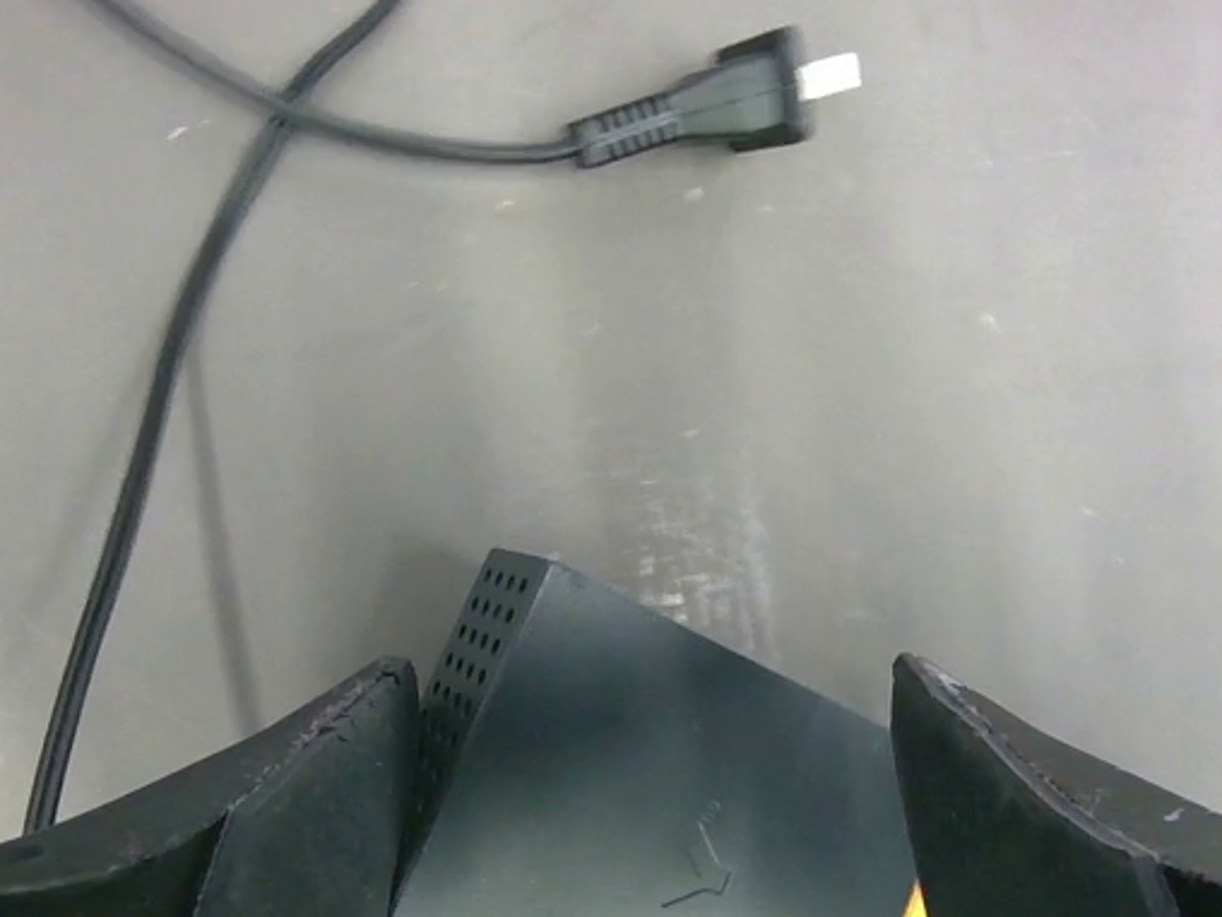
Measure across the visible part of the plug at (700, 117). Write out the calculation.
Physical size ≈ 5.9 cm
Opposite edges: (577, 164), (857, 60)
Apparent size = √((857 - 577)² + (164 - 60)²) = 299 px
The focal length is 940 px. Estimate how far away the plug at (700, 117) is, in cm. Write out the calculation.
Depth = focal length · physical size / apparent size = 940 · 5.9 / 299 = 18.5 cm
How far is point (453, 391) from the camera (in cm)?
17.5
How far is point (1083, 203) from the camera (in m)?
0.231
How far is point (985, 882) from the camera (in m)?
0.105
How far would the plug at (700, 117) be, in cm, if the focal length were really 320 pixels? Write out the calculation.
Depth = focal length · physical size / apparent size = 320 · 5.9 / 299 = 6.3 cm
